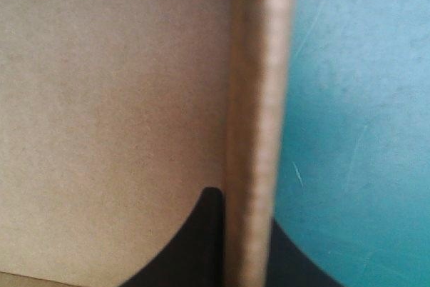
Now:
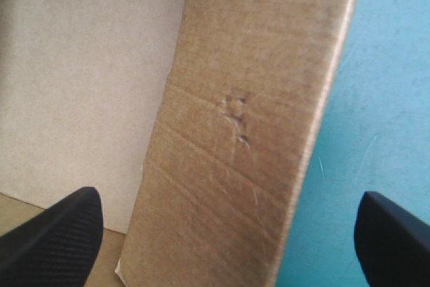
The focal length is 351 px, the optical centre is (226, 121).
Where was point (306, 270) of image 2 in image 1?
out of view
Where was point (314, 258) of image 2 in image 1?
hidden
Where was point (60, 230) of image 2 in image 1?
on the gripper
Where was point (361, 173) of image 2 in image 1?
[352, 176]
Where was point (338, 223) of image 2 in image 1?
[329, 241]
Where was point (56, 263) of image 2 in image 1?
on the gripper
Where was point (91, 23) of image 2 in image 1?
out of view
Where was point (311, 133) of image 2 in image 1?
moved
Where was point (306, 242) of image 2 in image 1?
hidden
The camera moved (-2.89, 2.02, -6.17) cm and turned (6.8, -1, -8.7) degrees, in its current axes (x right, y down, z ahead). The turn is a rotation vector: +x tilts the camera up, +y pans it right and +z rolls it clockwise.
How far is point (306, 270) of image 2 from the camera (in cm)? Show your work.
In image 1: out of view, so can't triangulate
Estimated depth ~ 22.9 cm
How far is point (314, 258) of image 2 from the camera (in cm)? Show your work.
In image 1: hidden, so can't triangulate
Estimated depth ~ 22.7 cm
